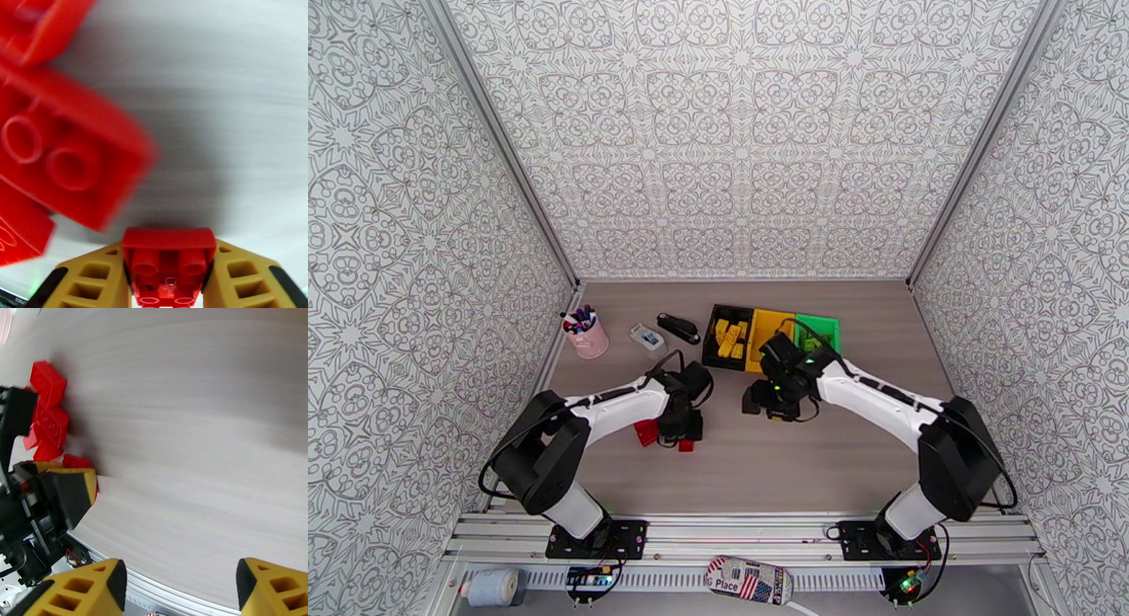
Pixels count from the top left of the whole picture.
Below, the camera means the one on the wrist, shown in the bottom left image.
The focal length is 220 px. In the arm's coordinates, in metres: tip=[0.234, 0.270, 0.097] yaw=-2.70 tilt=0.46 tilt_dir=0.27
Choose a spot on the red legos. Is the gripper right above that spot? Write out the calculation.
Red legos: at (47, 409)
Spot straight below the gripper: (238, 488)
Gap right in the picture ≈ -0.211 m
Gap up in the picture ≈ 0.062 m
Picture right, in the arm's axes = (cos(yaw), sin(yaw)) = (cos(-2.70), sin(-2.70)) = (-0.904, -0.427)
Picture up, in the arm's axes = (-sin(yaw), cos(yaw)) = (0.427, -0.904)
Move = gap right * picture right + gap up * picture up = -0.211 * (-0.904, -0.427) + 0.062 * (0.427, -0.904) = (0.217, 0.034) m
New position = tip + move = (0.234, 0.270) + (0.217, 0.034) = (0.451, 0.304) m
Distance to move = sqrt(0.217^2 + 0.034^2) = 0.220 m
Lined up (within 0.02 m)? 0.220 >= 0.02, so no
